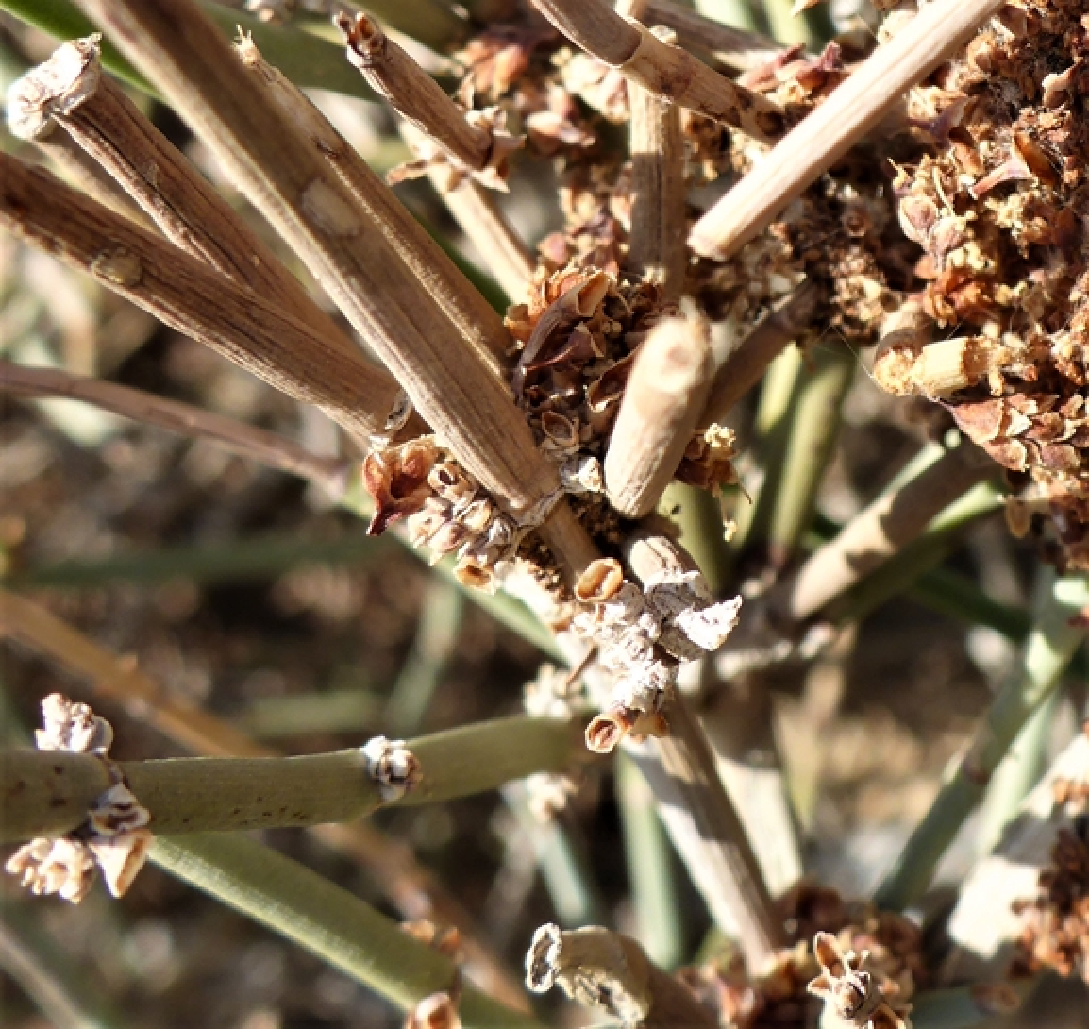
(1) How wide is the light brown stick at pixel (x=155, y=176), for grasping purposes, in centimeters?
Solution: approx. 0.3 cm
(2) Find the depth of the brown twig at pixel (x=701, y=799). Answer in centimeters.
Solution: approx. 10.8 cm
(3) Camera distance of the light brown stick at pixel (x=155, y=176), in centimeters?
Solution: approx. 8.4 cm
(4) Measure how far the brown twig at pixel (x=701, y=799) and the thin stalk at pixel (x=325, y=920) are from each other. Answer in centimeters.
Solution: approx. 2.4 cm
